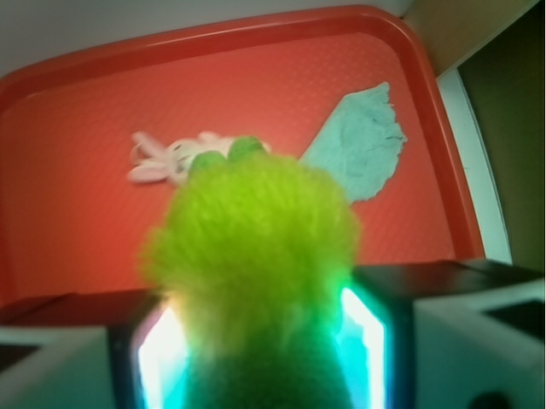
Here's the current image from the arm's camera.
pixel [273, 77] distance from viewpoint:
9.5 inches
pixel [233, 39] distance to camera:
9.3 inches
pixel [439, 83] depth estimate:
10.3 inches
pixel [159, 157] distance from viewpoint:
8.8 inches
